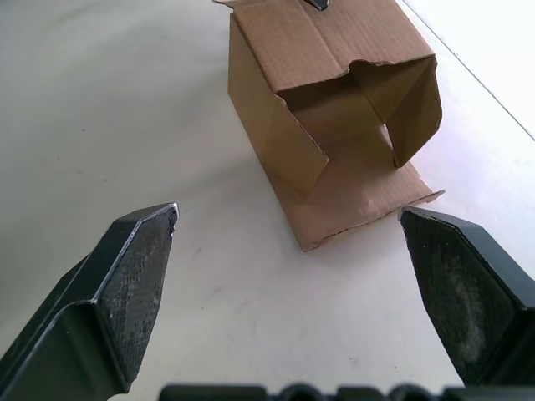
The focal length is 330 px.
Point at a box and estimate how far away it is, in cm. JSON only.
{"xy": [338, 142], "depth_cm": 21.8}
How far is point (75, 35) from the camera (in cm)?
24.2
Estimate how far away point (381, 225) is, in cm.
19.1
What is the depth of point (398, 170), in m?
0.212
